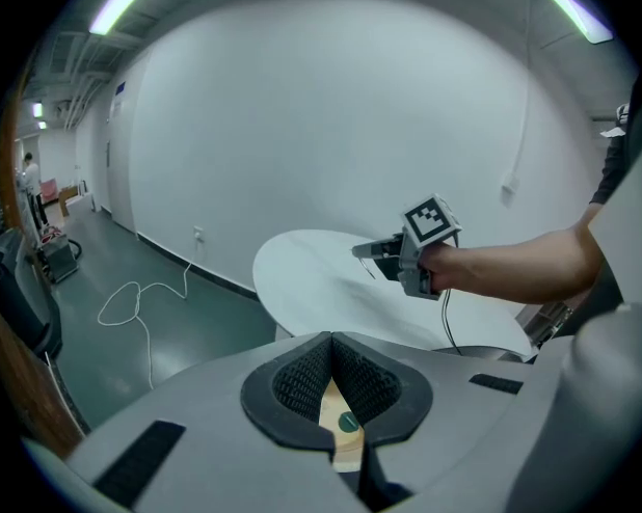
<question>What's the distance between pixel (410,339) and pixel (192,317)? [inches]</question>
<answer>Approx. 50.8 in.</answer>
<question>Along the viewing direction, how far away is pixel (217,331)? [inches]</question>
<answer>Approx. 35.3 in.</answer>
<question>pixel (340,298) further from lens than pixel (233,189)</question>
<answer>No.</answer>
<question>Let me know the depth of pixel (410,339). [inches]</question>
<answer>Approx. 11.2 in.</answer>
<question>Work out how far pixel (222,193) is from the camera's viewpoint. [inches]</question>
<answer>Approx. 33.8 in.</answer>
